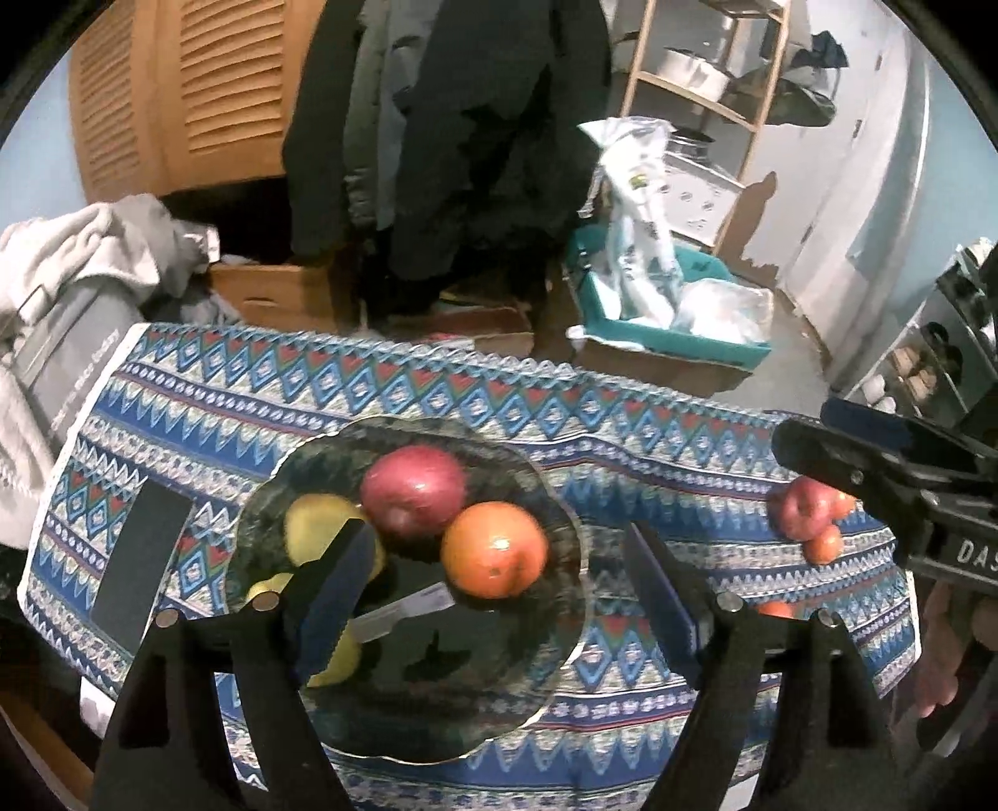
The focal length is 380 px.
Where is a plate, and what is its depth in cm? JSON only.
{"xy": [459, 677], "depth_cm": 22.3}
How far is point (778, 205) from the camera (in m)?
1.187
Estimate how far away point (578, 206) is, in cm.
49.1
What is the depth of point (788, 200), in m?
1.146
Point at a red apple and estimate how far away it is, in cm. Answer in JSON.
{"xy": [805, 508], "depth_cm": 29.2}
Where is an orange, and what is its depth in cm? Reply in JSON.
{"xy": [493, 550], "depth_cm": 22.7}
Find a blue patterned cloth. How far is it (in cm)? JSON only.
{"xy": [199, 412], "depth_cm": 30.0}
